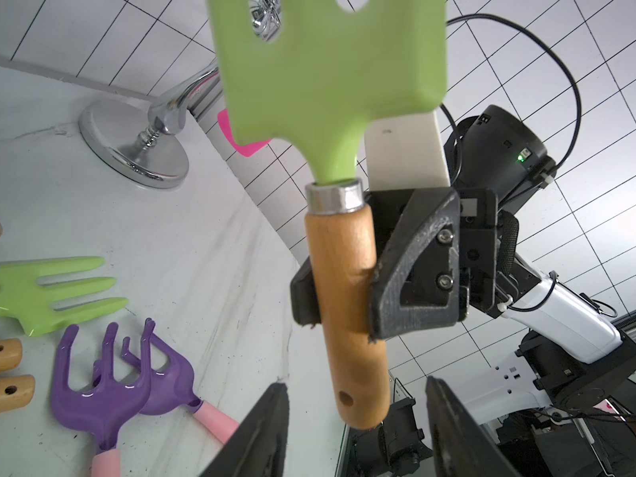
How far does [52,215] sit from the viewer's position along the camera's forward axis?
33.4 cm

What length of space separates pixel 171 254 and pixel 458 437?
0.439 meters

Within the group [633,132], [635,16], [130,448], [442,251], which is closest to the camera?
[442,251]

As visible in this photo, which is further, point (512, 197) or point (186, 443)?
point (186, 443)

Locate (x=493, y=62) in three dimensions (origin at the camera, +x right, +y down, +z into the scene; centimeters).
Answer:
(36.7, -34.5, 51.8)

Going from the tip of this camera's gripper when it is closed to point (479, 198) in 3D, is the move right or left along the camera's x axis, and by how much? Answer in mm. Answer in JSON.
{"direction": "right", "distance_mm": 89}

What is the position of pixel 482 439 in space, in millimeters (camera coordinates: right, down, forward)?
(41, 47, 61)

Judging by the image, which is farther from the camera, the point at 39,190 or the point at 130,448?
the point at 39,190

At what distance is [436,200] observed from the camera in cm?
11.6

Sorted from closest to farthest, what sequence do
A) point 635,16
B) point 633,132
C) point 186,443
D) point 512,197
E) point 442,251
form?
point 442,251 → point 512,197 → point 186,443 → point 635,16 → point 633,132

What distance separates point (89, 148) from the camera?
1.367 ft

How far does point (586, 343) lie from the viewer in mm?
278

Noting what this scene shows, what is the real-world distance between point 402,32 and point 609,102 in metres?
0.732

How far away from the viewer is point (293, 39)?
7.5 centimetres

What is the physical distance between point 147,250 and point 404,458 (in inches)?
18.88

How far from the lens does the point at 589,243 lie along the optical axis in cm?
55.0

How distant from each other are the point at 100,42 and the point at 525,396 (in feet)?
2.660

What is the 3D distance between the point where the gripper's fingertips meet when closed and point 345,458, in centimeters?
49.1

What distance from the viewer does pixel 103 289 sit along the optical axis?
1.081ft

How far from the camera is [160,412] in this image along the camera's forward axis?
30.0 centimetres

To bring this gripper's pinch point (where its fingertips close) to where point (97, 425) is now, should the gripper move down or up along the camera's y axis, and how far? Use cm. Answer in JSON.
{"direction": "down", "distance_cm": 10.3}

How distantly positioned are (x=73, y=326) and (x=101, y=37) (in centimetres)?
41.9

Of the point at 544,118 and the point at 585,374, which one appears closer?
the point at 585,374

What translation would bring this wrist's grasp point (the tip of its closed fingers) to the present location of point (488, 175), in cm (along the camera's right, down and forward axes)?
(10.9, -9.3, 8.2)

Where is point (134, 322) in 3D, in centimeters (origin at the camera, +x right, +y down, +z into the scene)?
(-20.9, 9.1, 33.8)

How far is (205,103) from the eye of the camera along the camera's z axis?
2.307ft

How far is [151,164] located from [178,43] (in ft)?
0.832
